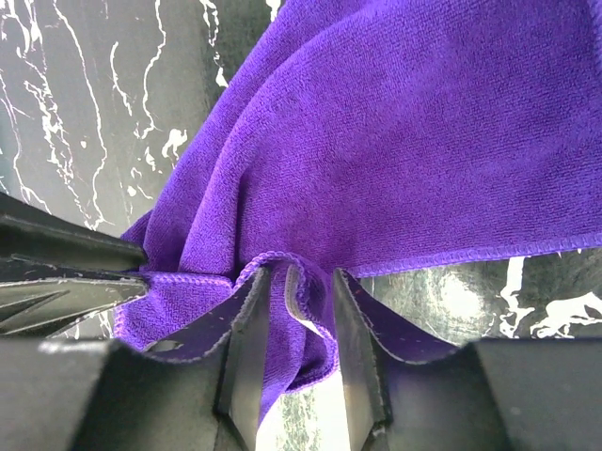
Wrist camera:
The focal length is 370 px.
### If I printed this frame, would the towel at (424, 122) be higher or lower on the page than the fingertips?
higher

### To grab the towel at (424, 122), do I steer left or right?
right

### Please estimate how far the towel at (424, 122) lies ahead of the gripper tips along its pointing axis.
1.9 inches

